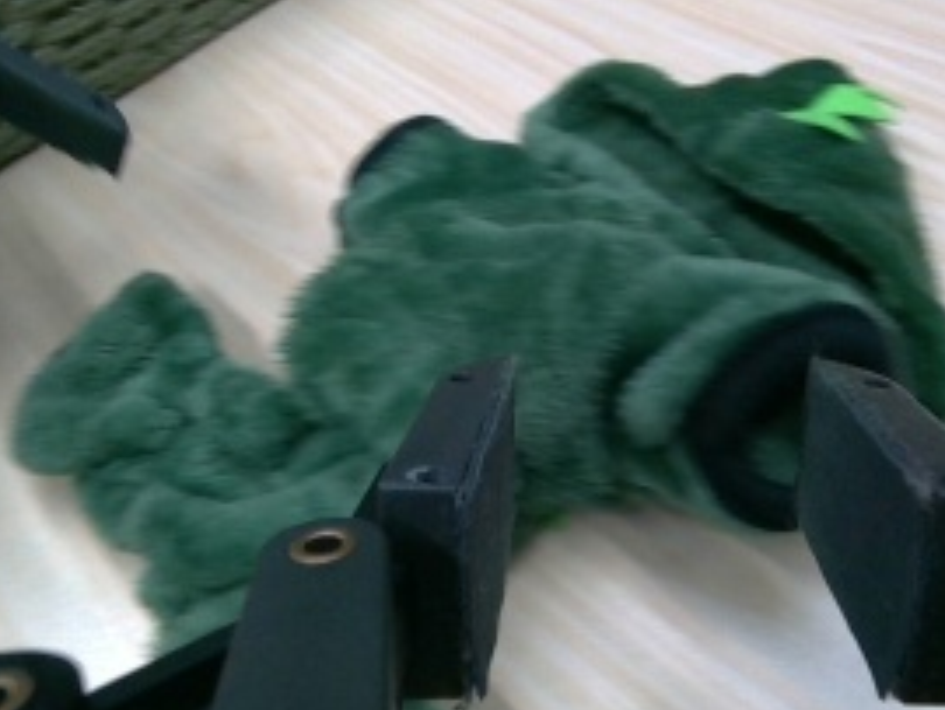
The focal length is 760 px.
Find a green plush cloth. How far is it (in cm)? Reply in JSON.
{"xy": [544, 232], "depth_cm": 17.1}
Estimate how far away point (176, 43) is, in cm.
32.9
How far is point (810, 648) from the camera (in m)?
0.167
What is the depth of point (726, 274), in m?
0.151
